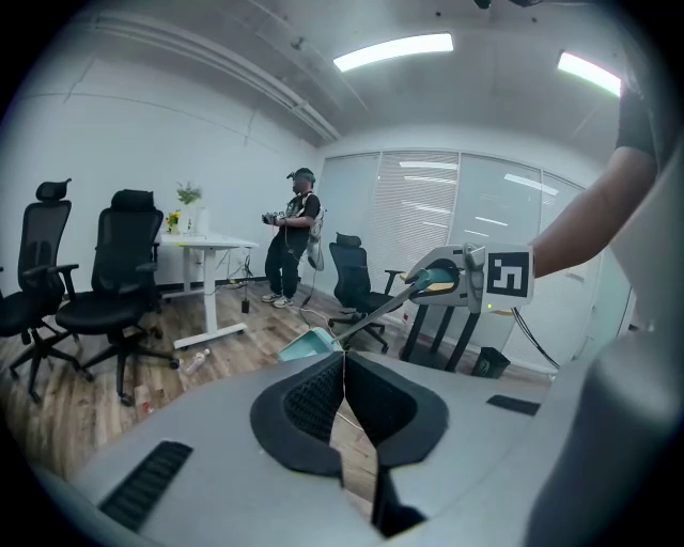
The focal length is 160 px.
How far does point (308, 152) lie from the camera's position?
254.2cm

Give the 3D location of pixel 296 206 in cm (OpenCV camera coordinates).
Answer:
(-50.8, -71.7, 164.4)

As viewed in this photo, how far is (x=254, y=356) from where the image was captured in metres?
1.01

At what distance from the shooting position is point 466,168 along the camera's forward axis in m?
1.52

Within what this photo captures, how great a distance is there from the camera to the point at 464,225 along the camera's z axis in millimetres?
1615

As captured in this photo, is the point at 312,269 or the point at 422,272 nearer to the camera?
the point at 422,272

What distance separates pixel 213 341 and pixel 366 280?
1585 millimetres

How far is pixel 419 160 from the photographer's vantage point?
1810mm

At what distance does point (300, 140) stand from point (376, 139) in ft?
4.37

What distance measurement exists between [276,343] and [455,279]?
136.5 centimetres

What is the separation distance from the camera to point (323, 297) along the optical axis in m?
2.53

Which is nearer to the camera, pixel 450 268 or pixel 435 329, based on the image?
pixel 450 268

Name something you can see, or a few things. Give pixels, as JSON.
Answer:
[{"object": "pan", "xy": [311, 345]}]

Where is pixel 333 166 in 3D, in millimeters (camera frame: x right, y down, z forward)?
(-167, -1884, 2547)

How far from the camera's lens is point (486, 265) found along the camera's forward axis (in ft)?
0.54

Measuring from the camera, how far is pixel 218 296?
1.70 m

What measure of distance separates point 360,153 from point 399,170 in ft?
2.45

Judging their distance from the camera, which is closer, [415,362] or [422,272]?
[422,272]
